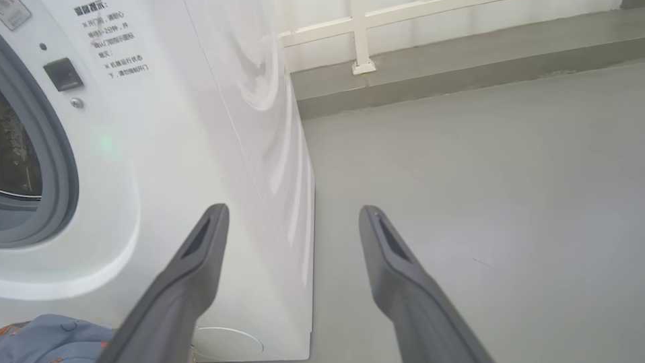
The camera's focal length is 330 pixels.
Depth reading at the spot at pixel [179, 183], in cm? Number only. 25.3
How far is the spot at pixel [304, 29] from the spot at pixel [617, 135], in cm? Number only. 74.1
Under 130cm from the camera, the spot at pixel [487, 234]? Yes
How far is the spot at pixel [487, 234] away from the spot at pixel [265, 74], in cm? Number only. 44.9
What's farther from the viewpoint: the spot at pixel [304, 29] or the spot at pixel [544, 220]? spot at pixel [304, 29]
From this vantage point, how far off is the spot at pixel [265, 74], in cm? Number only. 40.6
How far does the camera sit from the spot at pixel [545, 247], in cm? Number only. 55.4
